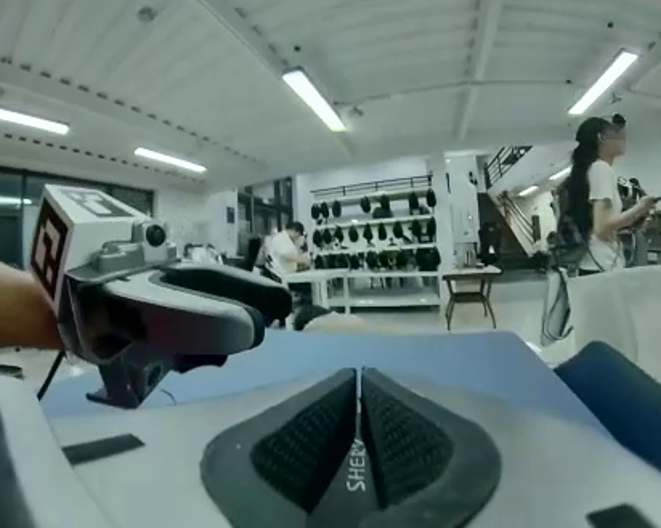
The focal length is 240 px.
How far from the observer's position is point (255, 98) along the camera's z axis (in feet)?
8.61

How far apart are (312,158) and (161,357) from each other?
187.45 inches

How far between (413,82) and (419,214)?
1842 mm

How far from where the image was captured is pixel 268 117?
307.7 cm

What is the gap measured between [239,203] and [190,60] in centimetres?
329.7

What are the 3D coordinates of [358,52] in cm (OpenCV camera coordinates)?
(22.5, -210.9, 191.1)

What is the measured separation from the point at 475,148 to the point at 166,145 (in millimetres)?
5096

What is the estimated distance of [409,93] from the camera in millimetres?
2542

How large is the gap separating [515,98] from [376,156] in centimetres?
239.4

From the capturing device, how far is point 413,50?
182.1 cm

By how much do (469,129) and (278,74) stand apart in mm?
3064

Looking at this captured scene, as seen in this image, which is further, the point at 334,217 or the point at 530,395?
the point at 334,217

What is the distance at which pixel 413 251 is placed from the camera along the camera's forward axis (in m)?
3.51

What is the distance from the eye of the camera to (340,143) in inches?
146.91

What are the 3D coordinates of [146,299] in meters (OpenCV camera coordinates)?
(-0.085, 0.017, 0.100)

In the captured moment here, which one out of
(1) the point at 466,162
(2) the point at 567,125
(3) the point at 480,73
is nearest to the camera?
(3) the point at 480,73

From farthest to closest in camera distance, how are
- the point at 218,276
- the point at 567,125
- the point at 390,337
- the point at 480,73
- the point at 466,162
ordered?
the point at 466,162 → the point at 567,125 → the point at 480,73 → the point at 390,337 → the point at 218,276

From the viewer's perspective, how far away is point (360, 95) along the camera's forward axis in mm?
2670

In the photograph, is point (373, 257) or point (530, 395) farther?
point (373, 257)

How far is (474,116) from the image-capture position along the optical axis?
281.4 cm

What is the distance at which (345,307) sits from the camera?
3.51 metres

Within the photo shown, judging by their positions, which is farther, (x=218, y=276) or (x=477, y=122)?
(x=477, y=122)

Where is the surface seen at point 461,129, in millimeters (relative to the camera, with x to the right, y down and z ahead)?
(1980, -2085, 3076)
